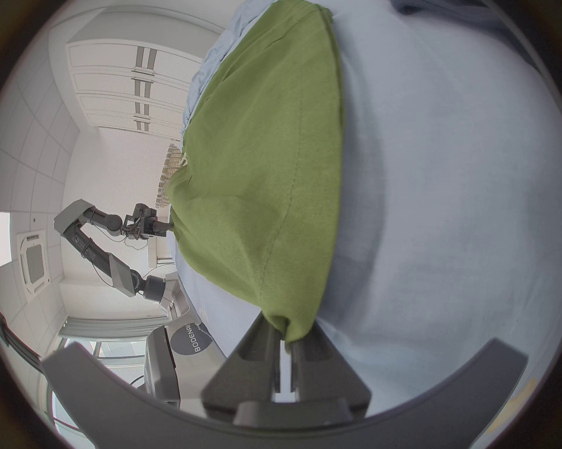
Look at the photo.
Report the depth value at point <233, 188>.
about 0.114 m
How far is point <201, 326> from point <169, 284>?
about 0.276 m
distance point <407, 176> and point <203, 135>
about 0.191 m
